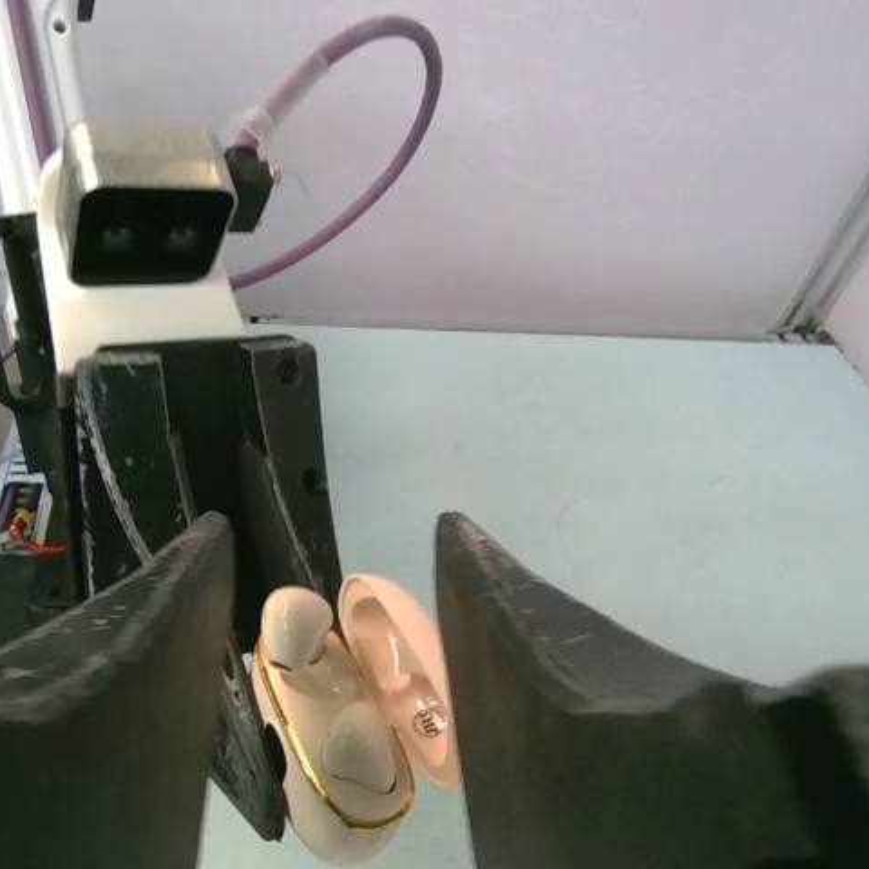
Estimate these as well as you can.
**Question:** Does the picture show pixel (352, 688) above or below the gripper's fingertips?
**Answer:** below

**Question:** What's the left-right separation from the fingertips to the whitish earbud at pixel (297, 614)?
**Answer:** 0.007 m to the left

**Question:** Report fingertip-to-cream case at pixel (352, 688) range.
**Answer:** 0.044 m

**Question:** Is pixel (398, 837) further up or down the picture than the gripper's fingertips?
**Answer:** down

